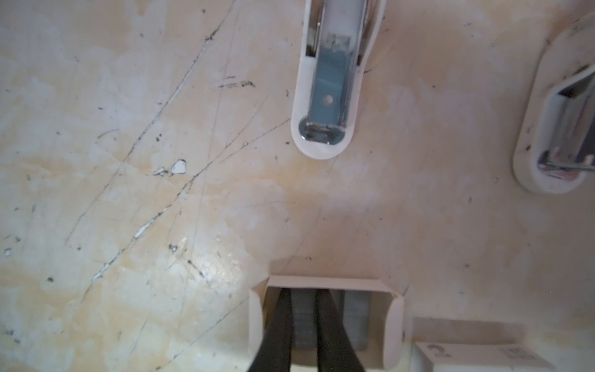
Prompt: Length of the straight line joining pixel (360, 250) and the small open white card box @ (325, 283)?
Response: about 0.9 in

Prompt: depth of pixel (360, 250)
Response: about 3.9 in

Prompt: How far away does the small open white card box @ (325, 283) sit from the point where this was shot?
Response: about 3.7 in

